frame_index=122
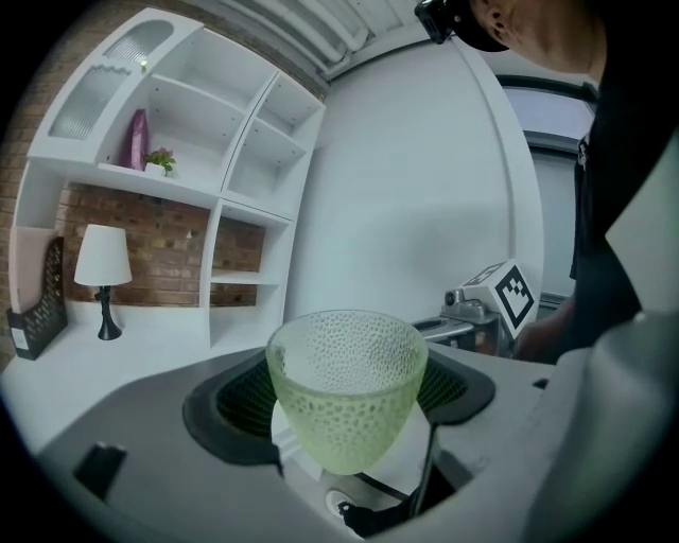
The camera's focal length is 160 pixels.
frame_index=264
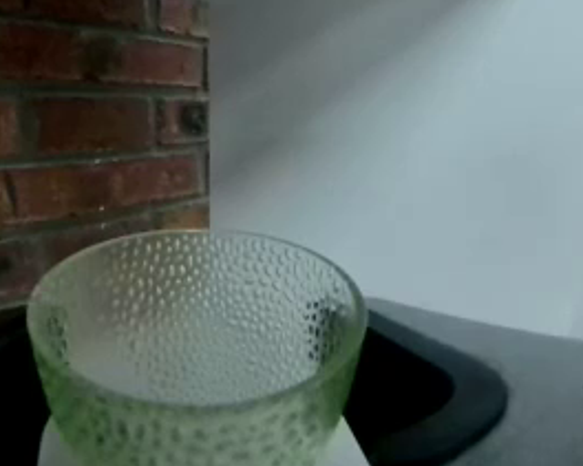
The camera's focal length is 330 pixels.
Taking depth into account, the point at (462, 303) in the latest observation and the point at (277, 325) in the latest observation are 103 mm apart.
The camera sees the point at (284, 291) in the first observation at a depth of 624 mm.
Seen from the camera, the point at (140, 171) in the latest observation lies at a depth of 282 mm.
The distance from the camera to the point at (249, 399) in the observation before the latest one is 61 mm.
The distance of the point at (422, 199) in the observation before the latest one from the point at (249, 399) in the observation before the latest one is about 617 mm.
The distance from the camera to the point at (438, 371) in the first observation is 65 mm.
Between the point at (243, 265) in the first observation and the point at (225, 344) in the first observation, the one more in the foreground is the point at (225, 344) in the first observation.
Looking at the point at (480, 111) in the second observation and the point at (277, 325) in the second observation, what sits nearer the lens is the point at (277, 325) in the second observation.
